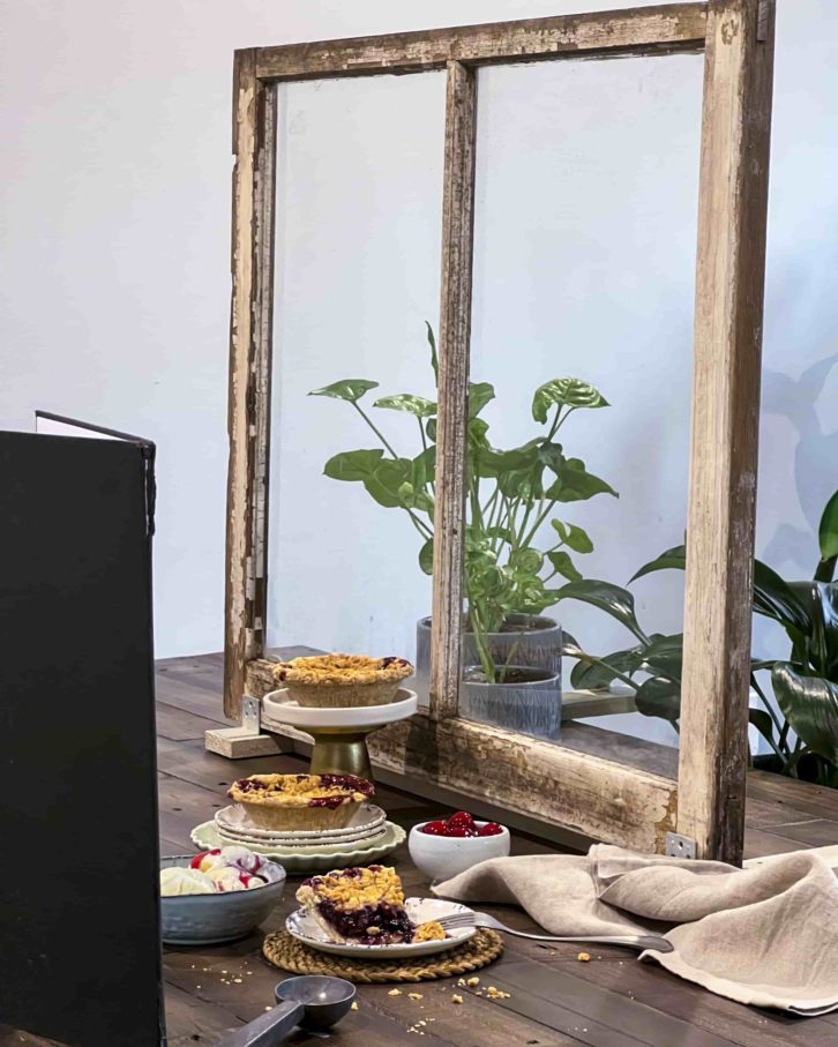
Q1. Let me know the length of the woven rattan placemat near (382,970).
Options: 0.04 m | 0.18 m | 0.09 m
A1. 0.18 m

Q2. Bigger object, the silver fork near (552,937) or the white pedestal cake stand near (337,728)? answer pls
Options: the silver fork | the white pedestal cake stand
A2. the silver fork

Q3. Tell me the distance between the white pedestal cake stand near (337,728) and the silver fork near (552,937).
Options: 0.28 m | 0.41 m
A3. 0.41 m

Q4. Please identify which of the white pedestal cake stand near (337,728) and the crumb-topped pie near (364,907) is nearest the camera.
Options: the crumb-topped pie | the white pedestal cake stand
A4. the crumb-topped pie

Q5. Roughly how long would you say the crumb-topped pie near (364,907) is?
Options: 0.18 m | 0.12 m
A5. 0.12 m

